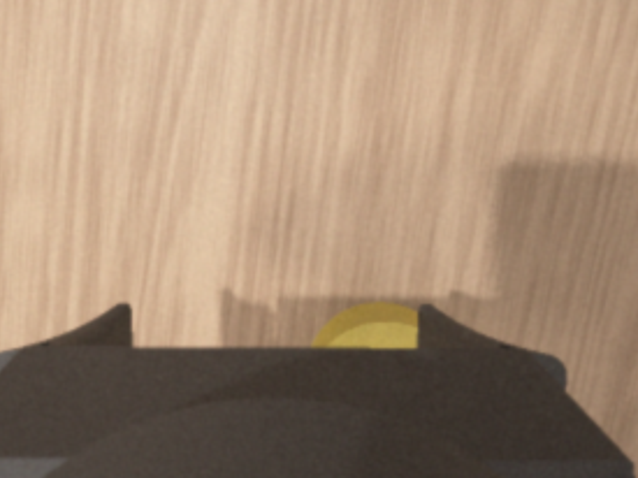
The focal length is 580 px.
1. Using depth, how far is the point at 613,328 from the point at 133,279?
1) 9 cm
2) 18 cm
2)
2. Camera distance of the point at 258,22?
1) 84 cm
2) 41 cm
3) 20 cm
3)
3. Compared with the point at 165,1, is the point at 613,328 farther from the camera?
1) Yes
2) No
1)
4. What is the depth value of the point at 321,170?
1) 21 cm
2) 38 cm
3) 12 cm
1)
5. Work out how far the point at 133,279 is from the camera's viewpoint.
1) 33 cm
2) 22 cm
2)
